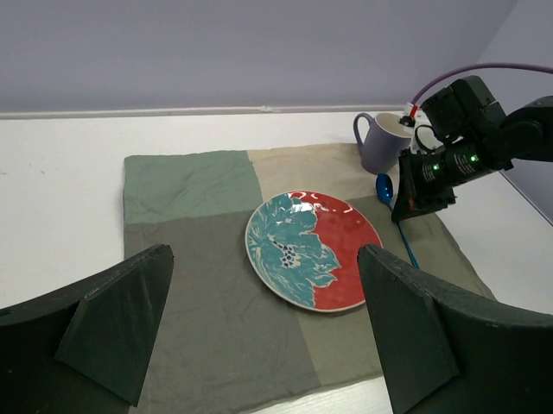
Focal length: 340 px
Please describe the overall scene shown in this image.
A patchwork cloth in muted green, grey and beige tones lies on a white table against a plain greyish wall. A glossy red and teal plate with a floral design rests on the cloth, with a blue utensil and a grey-purple mug to its right. Dark gripper fingers extend in from the lower edge, and a black robotic device with a purple cable reaches in from the right.
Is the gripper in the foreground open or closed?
The gripper is open.
can u tell if the plate seen at (311, 250) is left or right of gripper
Tell me briefly.
I'd say right.
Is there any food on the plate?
No, there is none.
please estimate depth for the plate seen at (311, 250)
Tell me briefly.
Looks like 51.3 centimetres.
